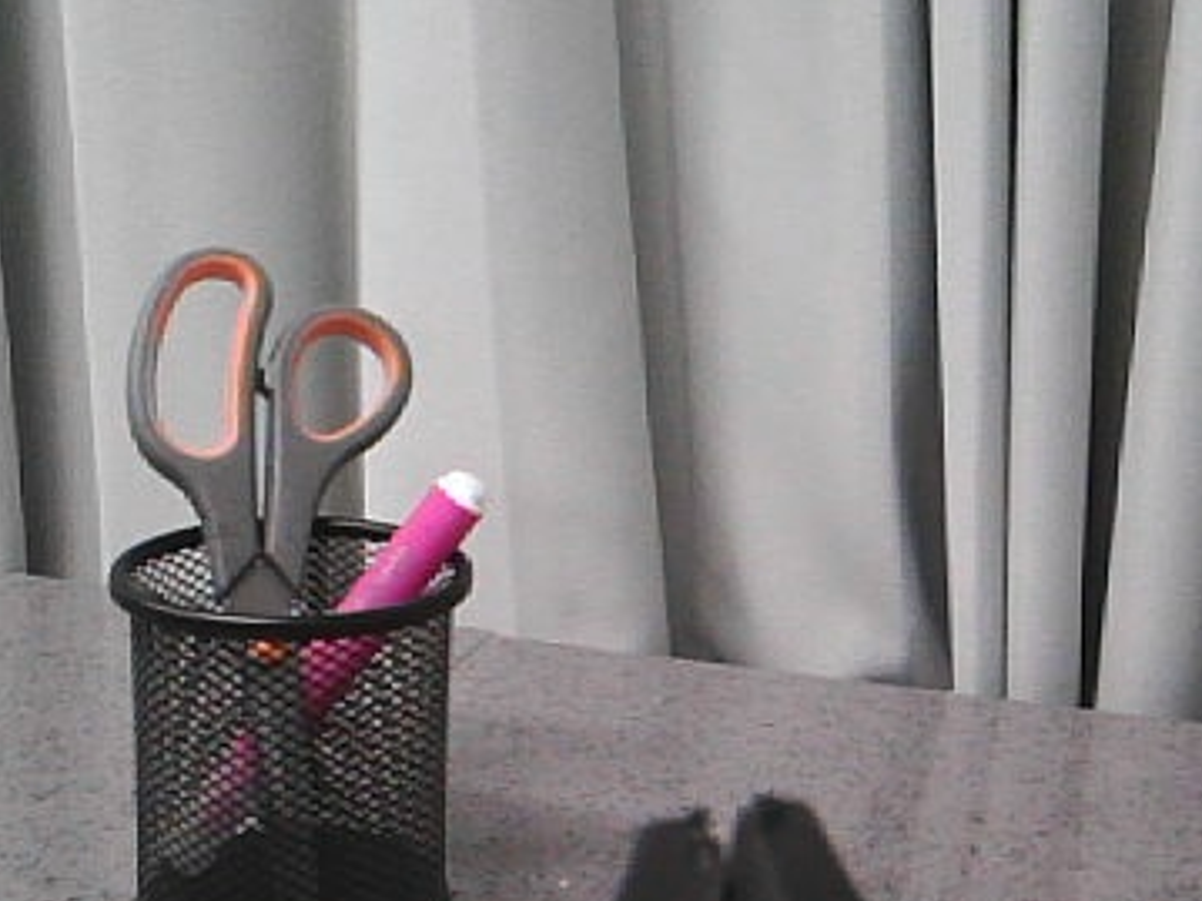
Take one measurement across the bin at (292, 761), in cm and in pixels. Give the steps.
Real size ≈ 7.7 cm
Edge pixels: (135, 762), (446, 743)
Apparent size = sqrt((446 - 135)^2 + (762 - 743)^2) = 312 px
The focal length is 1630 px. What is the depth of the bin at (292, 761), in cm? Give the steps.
Distance = focal length * real size / apparent size = 1630 * 7.7 / 312 = 40.2 cm
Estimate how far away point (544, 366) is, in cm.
63.6
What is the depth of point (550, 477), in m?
0.65
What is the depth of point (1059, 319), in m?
0.62
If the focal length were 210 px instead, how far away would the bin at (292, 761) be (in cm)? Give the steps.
Distance = focal length * real size / apparent size = 210 * 7.7 / 312 = 5.2 cm
